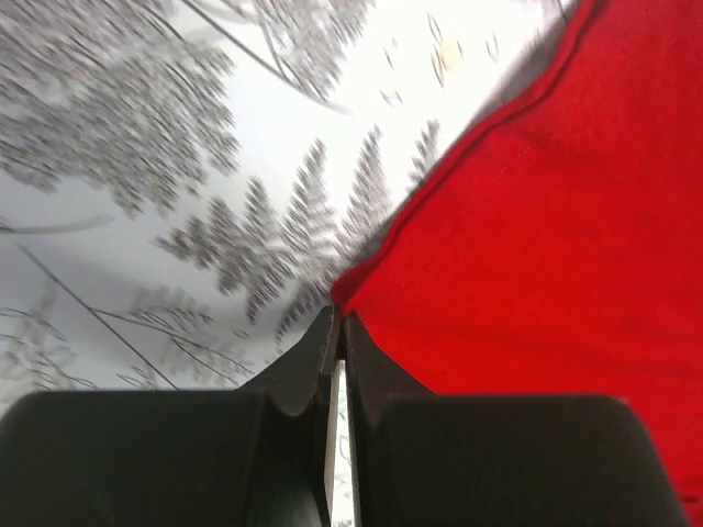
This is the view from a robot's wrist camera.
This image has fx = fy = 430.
Q: What's the distance from my viewpoint to the surface at (67, 137) (metres)? Format: JSON
A: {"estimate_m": 0.101}
Q: the surface at (298, 74) vs the surface at (609, 119), which is further away
Format: JSON
A: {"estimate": "surface at (609, 119)"}
Q: What's the z-distance of the surface at (35, 350) from the camera (metres)? Format: JSON
A: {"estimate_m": 0.121}
Q: Which sits in front relative to the camera, the surface at (682, 317) or the surface at (581, 24)? Format: JSON
A: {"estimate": "surface at (581, 24)"}
